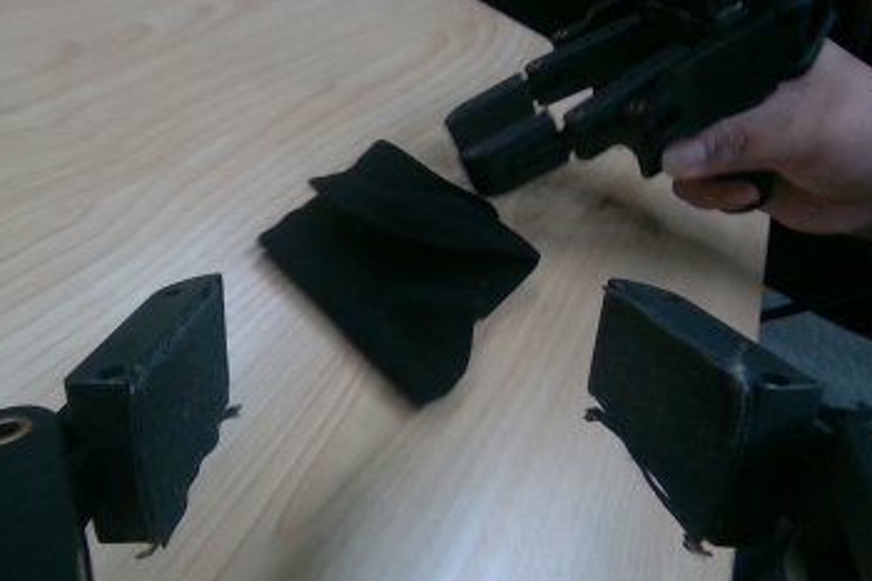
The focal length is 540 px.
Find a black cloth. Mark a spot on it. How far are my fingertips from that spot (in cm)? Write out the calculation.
Where the fingertips would meet: pixel (407, 330), depth: about 11.4 cm
Black cloth: pixel (394, 250), depth: about 21.8 cm
Forward = object depth - fingertip depth = 21.8 - 11.4 = 10.4 cm
Right of the fingertips: about 0.4 cm
Down from the fingertips: about -2.5 cm
Distance = sqrt(forward^2 + right^2 + down^2) = sqrt(10.4^2 + 0.4^2 + (-2.5)^2) = 10.7 cm
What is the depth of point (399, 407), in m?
0.18
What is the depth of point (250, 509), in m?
0.15
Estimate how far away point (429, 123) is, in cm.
30.8
